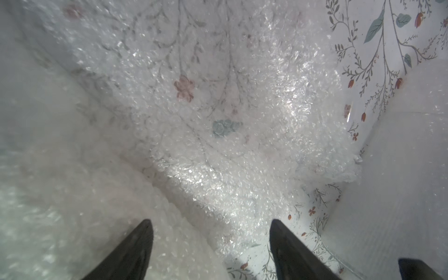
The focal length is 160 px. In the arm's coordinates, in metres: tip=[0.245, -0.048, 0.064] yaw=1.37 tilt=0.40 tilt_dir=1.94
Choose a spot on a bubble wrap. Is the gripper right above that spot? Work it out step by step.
Bubble wrap: at (218, 74)
Going straight down, the gripper lands at: (193, 180)
Offset right in the image ≈ 0.026 m
Offset up in the image ≈ 0.088 m
Image right, in the arm's axes = (cos(yaw), sin(yaw)) = (cos(1.37), sin(1.37)) = (0.199, 0.980)
Image up, in the arm's axes = (-sin(yaw), cos(yaw)) = (-0.980, 0.199)
Move = offset right × image right + offset up × image up = 0.026 × (0.199, 0.980) + 0.088 × (-0.980, 0.199) = (-0.081, 0.043) m
Target = tip + move = (0.245, -0.048) + (-0.081, 0.043) = (0.164, -0.005) m
Length of the move = √((-0.081)² + 0.043²) = 0.092 m
Lined up (within 0.02 m)? 0.092 ≥ 0.02, so no
